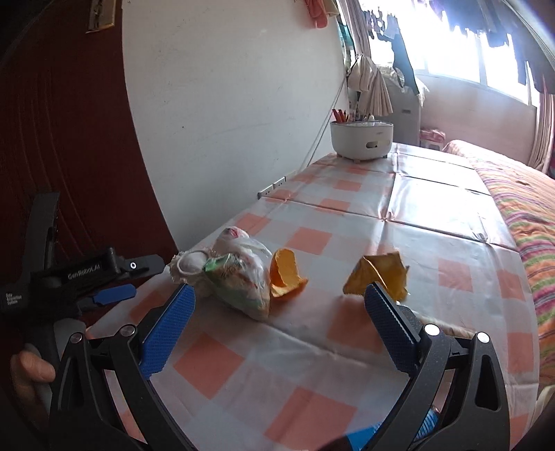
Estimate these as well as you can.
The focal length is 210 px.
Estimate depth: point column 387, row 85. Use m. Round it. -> Approximately 1.36 metres.
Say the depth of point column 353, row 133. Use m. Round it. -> Approximately 0.55 metres.
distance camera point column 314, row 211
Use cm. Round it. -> Approximately 39 centimetres.
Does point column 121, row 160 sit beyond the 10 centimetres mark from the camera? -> Yes.
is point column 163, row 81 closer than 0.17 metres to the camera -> No.
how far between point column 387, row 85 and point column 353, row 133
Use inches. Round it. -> Approximately 57 inches.
